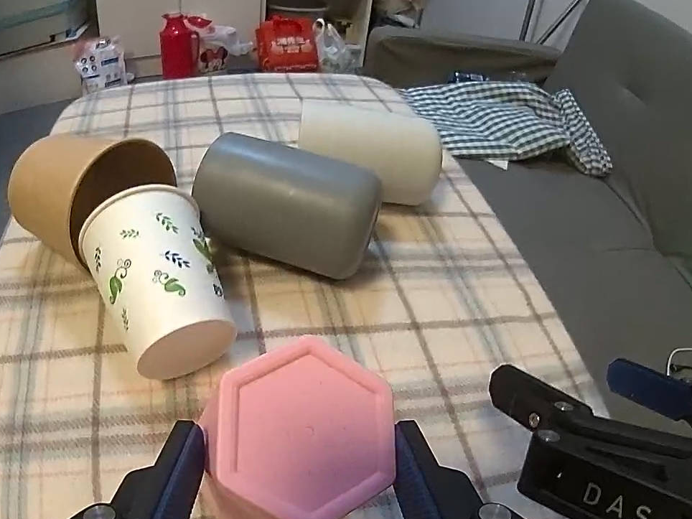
How much is the width of the grey cup at [276, 202]? Reply in plain English.

The width of the grey cup at [276, 202] is 6.6 centimetres.

how big is the grey cup at [276, 202] lengthwise
Reply in plain English.

Based on the photo, the length of the grey cup at [276, 202] is estimated at 10.6 centimetres.

Of the white printed cup at [145, 250] and the grey cup at [276, 202], which has the smaller depth? Reply in plain English.

Comparing the white printed cup at [145, 250] and the grey cup at [276, 202], the smaller distance from the camera belongs to the white printed cup.

